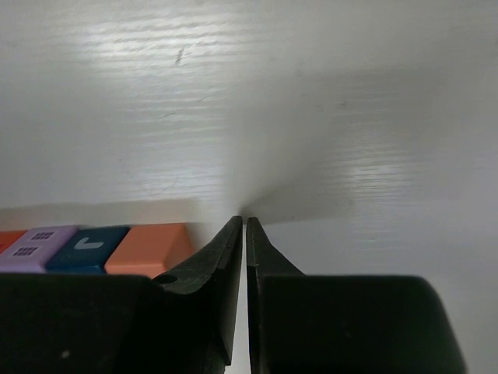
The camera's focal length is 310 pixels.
Operator: Should the gripper translate right or left in the image frame to decrease separation from the orange block at x=151, y=249?
Robot: Left.
Operator: Which lateral direction in the image, right or left, should the dark blue block at x=85, y=253 be shifted to align with the gripper?
Robot: Right.
